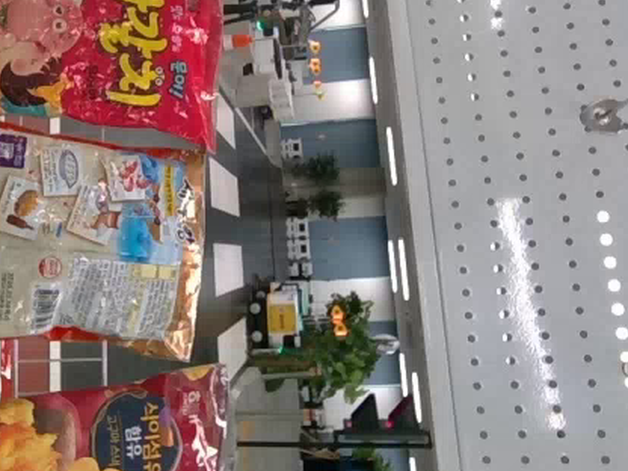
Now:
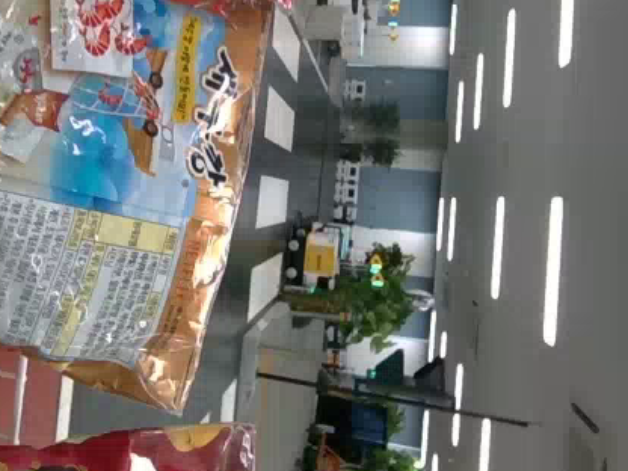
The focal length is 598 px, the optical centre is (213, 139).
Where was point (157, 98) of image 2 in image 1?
[158, 207]
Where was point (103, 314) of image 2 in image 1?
[147, 312]
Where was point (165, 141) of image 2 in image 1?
[164, 226]
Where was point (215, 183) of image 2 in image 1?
[190, 243]
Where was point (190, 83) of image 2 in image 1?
[172, 197]
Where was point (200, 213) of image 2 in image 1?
[185, 259]
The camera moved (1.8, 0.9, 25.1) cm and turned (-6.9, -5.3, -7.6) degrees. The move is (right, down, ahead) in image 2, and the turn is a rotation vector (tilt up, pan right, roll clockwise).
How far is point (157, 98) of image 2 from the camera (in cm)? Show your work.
In image 1: (158, 207)
Lens distortion: small
Without the rotation = (158, 207) rotated by (6.9, 5.3, 7.6) degrees = (210, 131)
Disparity in x = 210 - 157 = 53 px
Pixels from centre = 210 - 213 = -3 px
Depth = (focal length * move right - pixels from centre * move ahead) / disparity = (598 * 1.8 - (-3) * 25.1) / 53 = (1076.4 - (-75.3)) / 53 = 1151.7 / 53 = 21.7 cm
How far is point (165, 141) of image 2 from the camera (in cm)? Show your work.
In image 1: (164, 226)
Lens distortion: small
Without the rotation = (164, 226) rotated by (6.9, 5.3, 7.6) degrees = (213, 150)
Disparity in x = 213 - 165 = 48 px
Pixels from centre = 213 - 213 = 0 px
Depth = (focal length * move right - pixels from centre * move ahead) / disparity = (598 * 1.8 - 0 * 25.1) / 48 = (1076.4 - 0) / 48 = 1076.4 / 48 = 22.4 cm
